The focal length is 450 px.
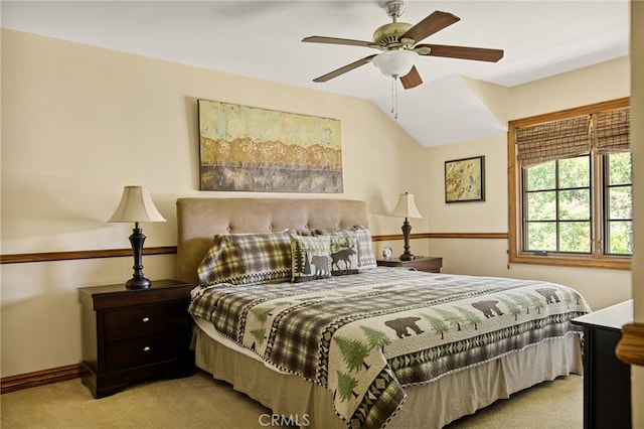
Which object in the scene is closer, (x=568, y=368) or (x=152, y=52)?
(x=568, y=368)

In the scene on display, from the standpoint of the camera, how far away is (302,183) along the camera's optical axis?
4488 millimetres

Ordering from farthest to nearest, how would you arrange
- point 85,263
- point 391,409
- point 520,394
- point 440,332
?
point 85,263 → point 520,394 → point 440,332 → point 391,409

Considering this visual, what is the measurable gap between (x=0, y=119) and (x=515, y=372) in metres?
3.74

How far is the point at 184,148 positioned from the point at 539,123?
11.3 ft

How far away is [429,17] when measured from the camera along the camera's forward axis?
7.34 ft

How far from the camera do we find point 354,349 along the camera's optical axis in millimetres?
1992

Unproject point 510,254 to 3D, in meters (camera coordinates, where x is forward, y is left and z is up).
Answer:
(4.70, -1.98, -0.42)

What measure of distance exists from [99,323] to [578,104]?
441 centimetres

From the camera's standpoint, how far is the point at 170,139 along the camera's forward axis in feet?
12.4

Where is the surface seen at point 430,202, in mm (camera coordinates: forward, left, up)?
(5574, -1347, 144)

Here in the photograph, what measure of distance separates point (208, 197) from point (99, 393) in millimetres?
1693

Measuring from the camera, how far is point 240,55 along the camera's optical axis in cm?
370

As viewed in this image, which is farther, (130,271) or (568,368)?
(130,271)

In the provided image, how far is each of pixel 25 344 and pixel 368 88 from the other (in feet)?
12.2

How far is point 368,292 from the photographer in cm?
291

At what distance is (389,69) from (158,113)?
2.05 meters

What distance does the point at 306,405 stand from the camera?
224 cm

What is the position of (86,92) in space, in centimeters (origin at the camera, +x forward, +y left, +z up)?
(342, 180, 93)

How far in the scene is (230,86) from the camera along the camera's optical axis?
4.11 meters

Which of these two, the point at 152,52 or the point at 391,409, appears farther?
the point at 152,52

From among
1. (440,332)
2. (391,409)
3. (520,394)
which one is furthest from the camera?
(520,394)

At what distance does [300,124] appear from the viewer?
4504 millimetres
